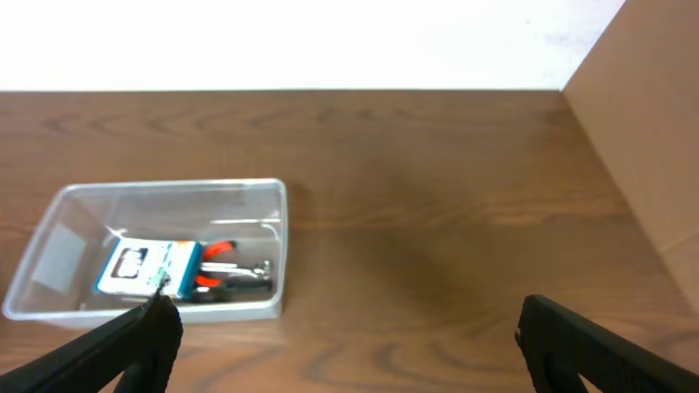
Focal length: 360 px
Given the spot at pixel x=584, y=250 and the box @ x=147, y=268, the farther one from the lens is the spot at pixel x=584, y=250.
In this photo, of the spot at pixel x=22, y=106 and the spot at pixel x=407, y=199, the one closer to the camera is the spot at pixel x=407, y=199.
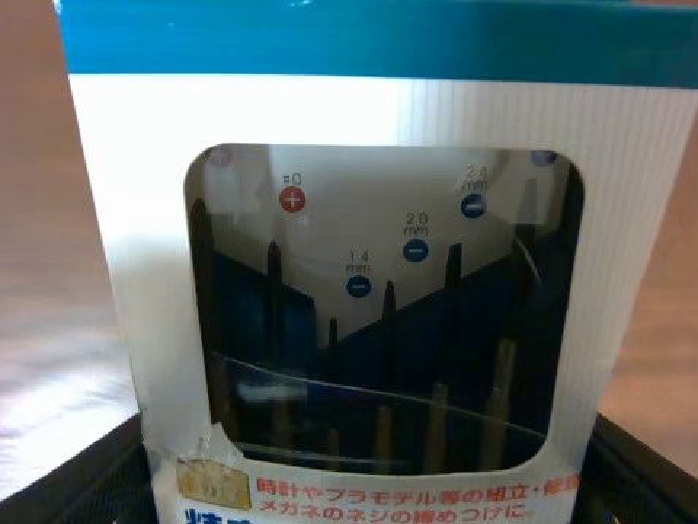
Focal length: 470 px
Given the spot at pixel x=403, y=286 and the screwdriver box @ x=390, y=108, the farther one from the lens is the spot at pixel x=403, y=286.
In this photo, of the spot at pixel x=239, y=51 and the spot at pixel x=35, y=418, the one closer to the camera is the spot at pixel x=239, y=51.
